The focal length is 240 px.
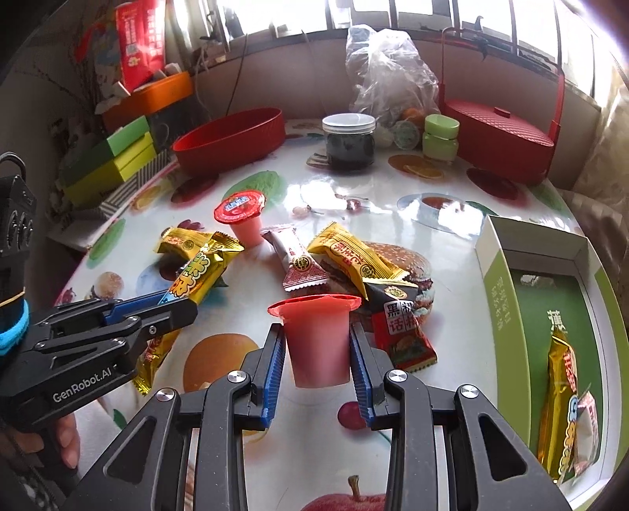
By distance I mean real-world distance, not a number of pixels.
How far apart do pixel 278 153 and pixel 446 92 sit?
37.7 cm

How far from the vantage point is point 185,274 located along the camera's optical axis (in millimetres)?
153

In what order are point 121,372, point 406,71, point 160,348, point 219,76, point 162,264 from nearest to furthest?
1. point 121,372
2. point 160,348
3. point 162,264
4. point 406,71
5. point 219,76

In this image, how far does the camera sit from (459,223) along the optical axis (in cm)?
20.7

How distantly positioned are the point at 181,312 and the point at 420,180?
0.283 m

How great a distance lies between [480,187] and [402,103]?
176mm

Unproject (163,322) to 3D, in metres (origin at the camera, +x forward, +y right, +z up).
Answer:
(0.117, -0.086, -0.031)

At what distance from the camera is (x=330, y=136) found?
28.0 centimetres

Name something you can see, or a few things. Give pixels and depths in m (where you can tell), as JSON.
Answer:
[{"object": "pink jelly cup", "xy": [317, 342], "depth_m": 0.104}, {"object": "matching gold bar", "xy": [560, 400]}]

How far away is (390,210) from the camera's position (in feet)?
0.756

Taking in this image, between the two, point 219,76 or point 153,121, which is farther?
point 219,76

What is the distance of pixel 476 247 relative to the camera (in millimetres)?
179

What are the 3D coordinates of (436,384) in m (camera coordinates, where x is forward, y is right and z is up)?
(0.122, 0.075, -0.071)

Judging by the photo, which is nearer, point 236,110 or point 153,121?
point 153,121

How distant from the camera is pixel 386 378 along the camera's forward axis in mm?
76

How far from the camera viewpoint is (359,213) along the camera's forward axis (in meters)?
0.233

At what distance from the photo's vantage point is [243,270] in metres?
0.204

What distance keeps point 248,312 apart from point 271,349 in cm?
8.5
